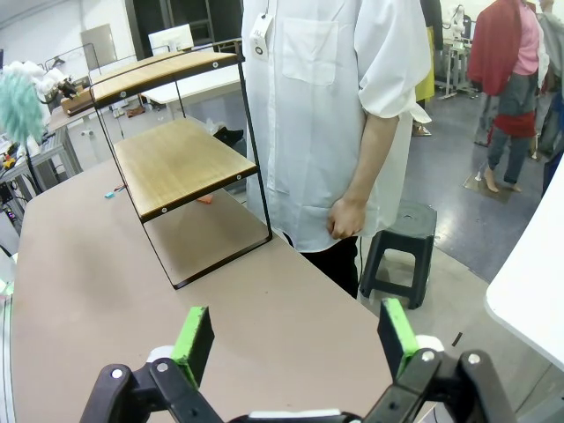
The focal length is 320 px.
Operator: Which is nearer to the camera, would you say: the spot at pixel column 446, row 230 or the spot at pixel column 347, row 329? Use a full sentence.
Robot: Measured from the camera, the closer of the spot at pixel column 446, row 230 and the spot at pixel column 347, row 329 is the spot at pixel column 347, row 329.
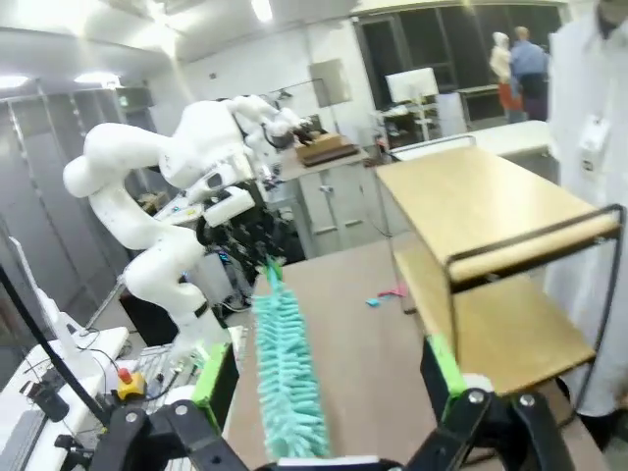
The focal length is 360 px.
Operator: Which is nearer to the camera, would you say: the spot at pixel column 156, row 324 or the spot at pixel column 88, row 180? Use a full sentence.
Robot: Measured from the camera, the closer of the spot at pixel column 156, row 324 and the spot at pixel column 88, row 180 is the spot at pixel column 88, row 180.
